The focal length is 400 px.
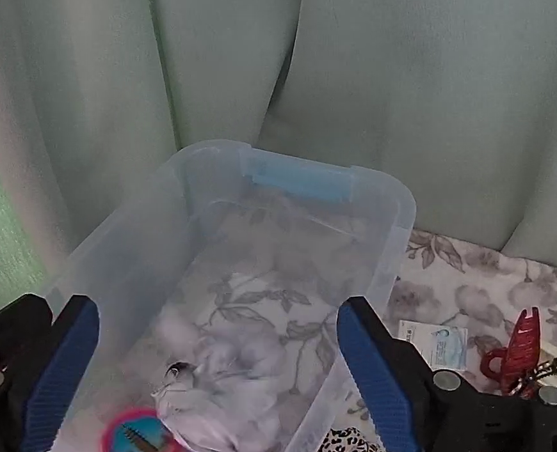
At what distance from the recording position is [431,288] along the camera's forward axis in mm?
399

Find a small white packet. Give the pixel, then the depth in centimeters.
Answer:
[435, 342], 33.0 centimeters

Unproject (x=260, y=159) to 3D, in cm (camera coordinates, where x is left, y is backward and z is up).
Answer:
(1.4, -32.5, 5.5)

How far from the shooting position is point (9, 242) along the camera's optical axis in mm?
338

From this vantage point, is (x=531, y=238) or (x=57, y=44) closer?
(x=57, y=44)

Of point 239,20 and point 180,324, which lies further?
point 180,324

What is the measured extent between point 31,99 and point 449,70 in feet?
1.064

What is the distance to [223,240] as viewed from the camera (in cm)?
42.7

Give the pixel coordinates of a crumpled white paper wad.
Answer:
(226, 396)

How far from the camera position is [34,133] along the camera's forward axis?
248 mm

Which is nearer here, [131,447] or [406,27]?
[406,27]

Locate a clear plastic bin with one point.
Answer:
[396, 217]

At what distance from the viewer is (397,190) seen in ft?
0.903

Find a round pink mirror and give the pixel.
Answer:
(140, 445)

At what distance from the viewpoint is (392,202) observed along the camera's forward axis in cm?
27.3

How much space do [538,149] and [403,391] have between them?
1.049 feet

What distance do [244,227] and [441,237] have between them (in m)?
0.229

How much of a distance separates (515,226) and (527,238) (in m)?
0.020

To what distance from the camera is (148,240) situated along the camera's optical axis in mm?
327

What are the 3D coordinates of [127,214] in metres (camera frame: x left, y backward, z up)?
(0.117, -0.291, 0.008)

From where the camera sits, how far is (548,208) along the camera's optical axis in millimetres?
314
